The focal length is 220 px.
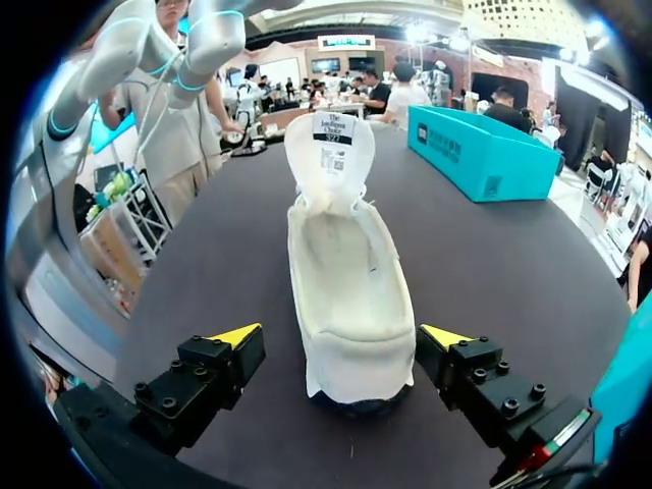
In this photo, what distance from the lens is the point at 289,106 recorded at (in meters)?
2.17

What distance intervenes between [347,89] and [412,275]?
3.49 m

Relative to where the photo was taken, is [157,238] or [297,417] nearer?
[297,417]

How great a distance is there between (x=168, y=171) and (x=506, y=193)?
1247 mm

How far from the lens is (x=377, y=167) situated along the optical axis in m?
0.49

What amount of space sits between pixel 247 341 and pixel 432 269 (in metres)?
0.23

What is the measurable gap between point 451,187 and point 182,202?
105.2cm

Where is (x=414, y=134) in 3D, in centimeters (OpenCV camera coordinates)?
(21.6, -34.1, 54.0)

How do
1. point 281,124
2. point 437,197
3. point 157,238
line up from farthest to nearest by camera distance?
point 281,124
point 157,238
point 437,197

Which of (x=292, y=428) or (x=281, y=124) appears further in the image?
(x=281, y=124)

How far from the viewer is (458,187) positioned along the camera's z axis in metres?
0.39

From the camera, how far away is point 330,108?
204.7cm

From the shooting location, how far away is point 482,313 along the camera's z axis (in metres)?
0.20

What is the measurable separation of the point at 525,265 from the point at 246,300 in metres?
0.39

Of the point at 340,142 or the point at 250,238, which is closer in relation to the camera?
the point at 340,142

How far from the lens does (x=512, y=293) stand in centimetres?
20.5

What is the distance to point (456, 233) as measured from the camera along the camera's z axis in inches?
11.57

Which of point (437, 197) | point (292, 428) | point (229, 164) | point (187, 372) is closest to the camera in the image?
point (187, 372)

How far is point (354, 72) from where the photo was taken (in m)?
4.14

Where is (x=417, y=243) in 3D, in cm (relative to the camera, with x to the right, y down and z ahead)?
(10.6, -0.9, 28.5)

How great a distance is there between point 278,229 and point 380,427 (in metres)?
0.30

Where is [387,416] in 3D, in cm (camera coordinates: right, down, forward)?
(4.0, 14.1, 13.9)

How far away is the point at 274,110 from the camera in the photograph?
219.5cm
